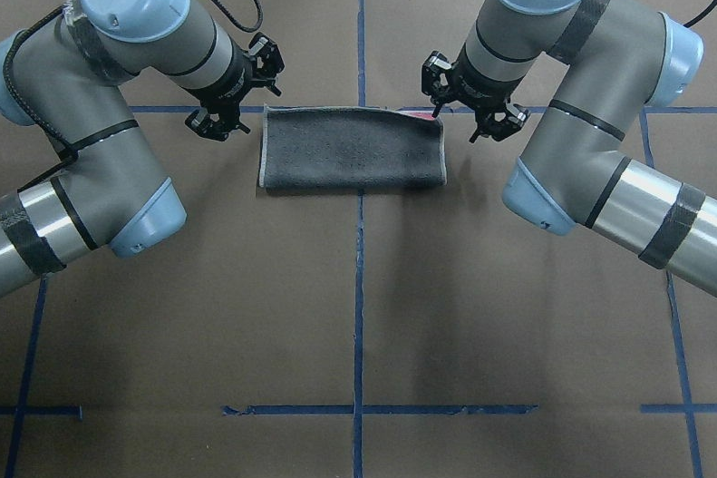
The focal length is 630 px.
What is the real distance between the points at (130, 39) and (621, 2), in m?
0.43
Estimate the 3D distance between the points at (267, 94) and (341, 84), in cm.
10.5
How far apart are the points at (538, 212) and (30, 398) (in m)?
0.63
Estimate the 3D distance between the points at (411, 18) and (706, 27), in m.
0.44
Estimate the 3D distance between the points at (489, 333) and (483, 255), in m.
0.10
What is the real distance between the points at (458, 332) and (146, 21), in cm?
50.8
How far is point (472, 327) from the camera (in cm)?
79.0
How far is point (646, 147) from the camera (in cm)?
88.3
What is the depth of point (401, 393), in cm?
76.3
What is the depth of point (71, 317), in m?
0.79
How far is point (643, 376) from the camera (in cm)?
77.0
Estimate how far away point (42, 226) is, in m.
0.53
